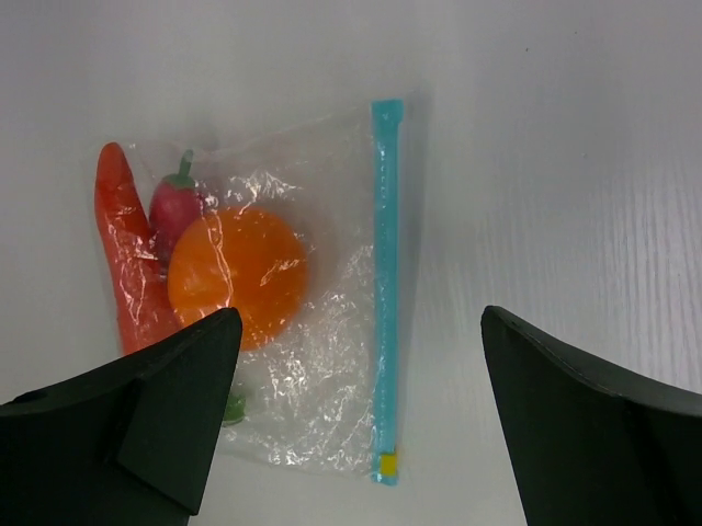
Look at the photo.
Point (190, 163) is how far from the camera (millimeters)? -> 281 millimeters
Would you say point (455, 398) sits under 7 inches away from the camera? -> no
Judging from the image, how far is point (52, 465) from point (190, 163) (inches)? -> 9.8 inches
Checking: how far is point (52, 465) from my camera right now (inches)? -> 2.4 inches
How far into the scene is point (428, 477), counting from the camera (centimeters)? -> 26.1 centimeters
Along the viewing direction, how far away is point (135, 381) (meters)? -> 0.083 meters
